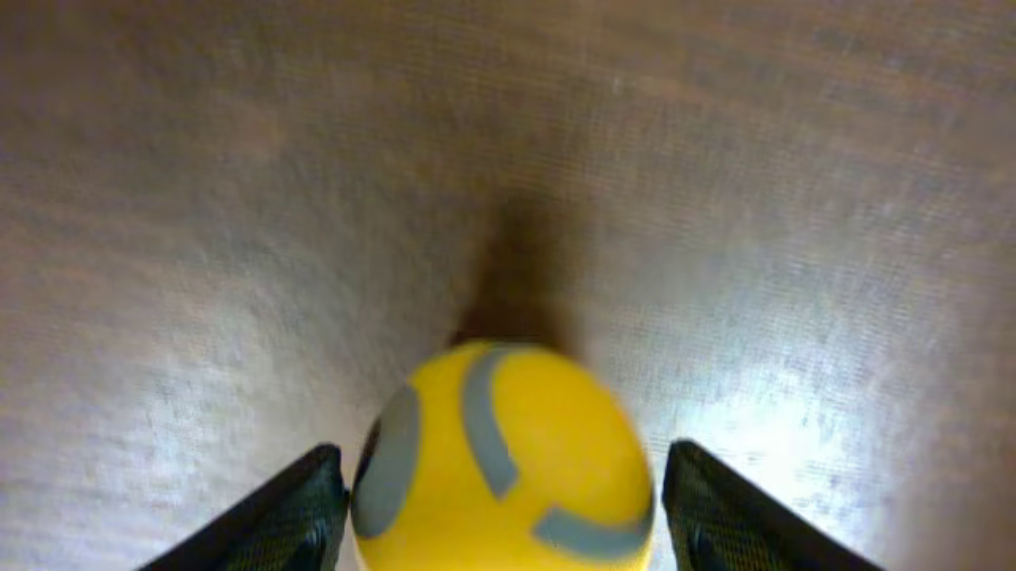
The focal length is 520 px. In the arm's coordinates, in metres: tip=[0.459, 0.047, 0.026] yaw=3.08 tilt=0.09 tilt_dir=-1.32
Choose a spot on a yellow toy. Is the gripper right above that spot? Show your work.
Yellow toy: at (502, 484)
Spot straight below the gripper: (505, 468)
Offset right in the picture ≈ 0.000 m
Offset up in the picture ≈ 0.007 m, after correcting for the viewing angle (in raw pixels, the point is below the landing spot)
Picture right, in the arm's axes = (cos(yaw), sin(yaw)) = (cos(3.08), sin(3.08)) = (-0.998, 0.062)
Picture up, in the arm's axes = (-sin(yaw), cos(yaw)) = (-0.062, -0.998)
Move = offset right × picture right + offset up × picture up = 0.000 × (-0.998, 0.062) + 0.007 × (-0.062, -0.998) = (0.000, -0.007) m
Goal = tip + move = (0.459, 0.047) + (0.000, -0.007) = (0.459, 0.040) m
Distance to move = √(0.000² + (-0.007)²) = 0.007 m
Lined up (within 0.02 m)? 0.007 < 0.02, so yes
